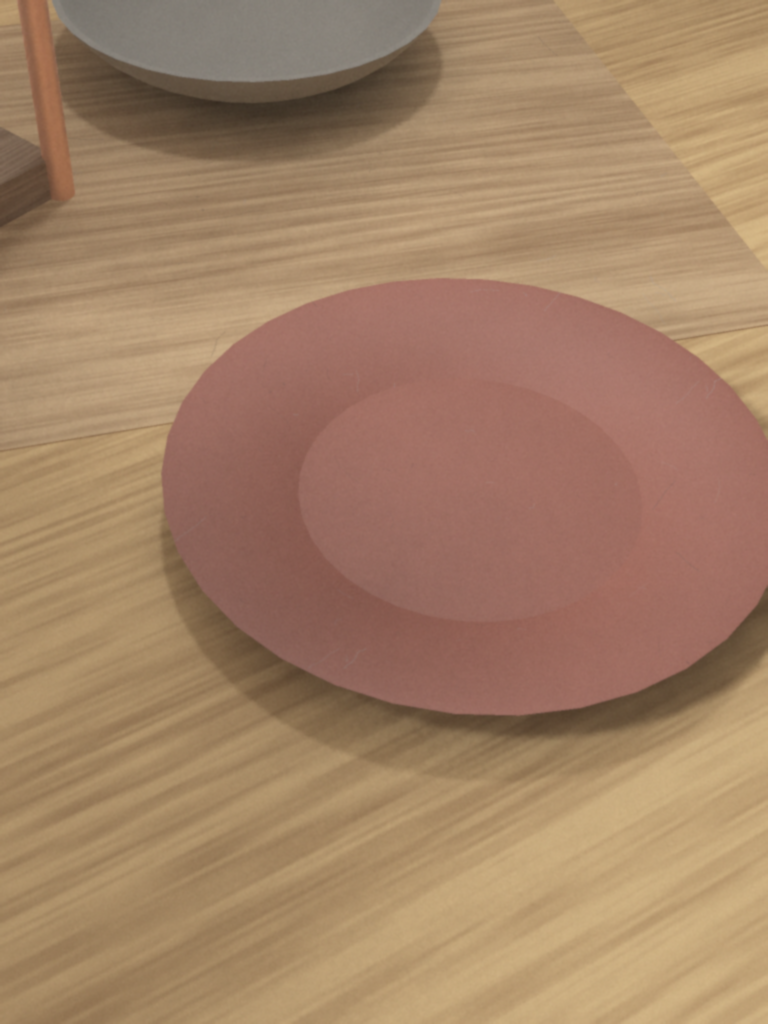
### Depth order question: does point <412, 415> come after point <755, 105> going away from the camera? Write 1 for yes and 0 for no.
0

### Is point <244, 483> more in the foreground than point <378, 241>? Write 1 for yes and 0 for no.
1

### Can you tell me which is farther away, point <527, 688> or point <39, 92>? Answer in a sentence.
Checking point <527, 688> against point <39, 92>, the farther from the camera turns out to be point <39, 92>.

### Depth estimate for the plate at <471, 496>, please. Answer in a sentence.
The plate at <471, 496> is at a depth of 408 mm.

